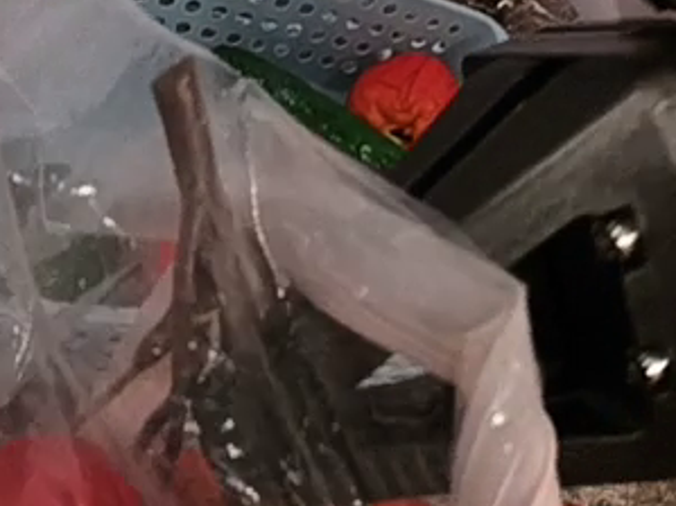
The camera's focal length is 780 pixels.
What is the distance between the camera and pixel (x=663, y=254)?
The depth is 0.098 meters.
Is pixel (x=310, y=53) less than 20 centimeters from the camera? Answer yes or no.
no
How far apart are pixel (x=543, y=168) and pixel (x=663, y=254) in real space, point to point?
About 0.021 meters apart.
